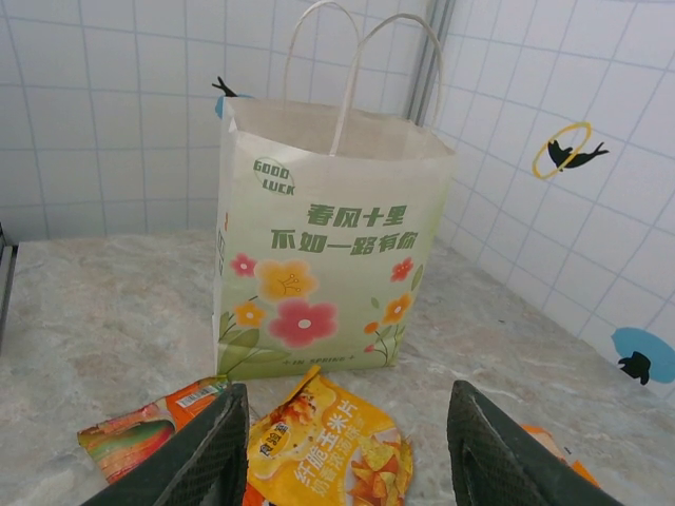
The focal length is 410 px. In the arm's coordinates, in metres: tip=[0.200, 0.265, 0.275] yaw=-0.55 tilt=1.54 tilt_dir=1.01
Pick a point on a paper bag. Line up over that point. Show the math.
Paper bag: at (317, 265)
Where the gripper would land: below the picture
Gap right in the picture ≈ -0.009 m
Gap up in the picture ≈ 0.236 m
Picture right, in the arm's axes = (cos(yaw), sin(yaw)) = (cos(-0.55), sin(-0.55)) = (0.853, -0.523)
Picture up, in the arm's axes = (-sin(yaw), cos(yaw)) = (0.523, 0.853)
Move = gap right × picture right + gap up × picture up = -0.009 × (0.853, -0.523) + 0.236 × (0.523, 0.853) = (0.116, 0.206) m
Target = tip + move = (0.200, 0.265) + (0.116, 0.206) = (0.316, 0.471) m
Length of the move = √(0.116² + 0.206²) = 0.236 m
Lined up already (within 0.02 m)? 0.236 ≥ 0.02, so no
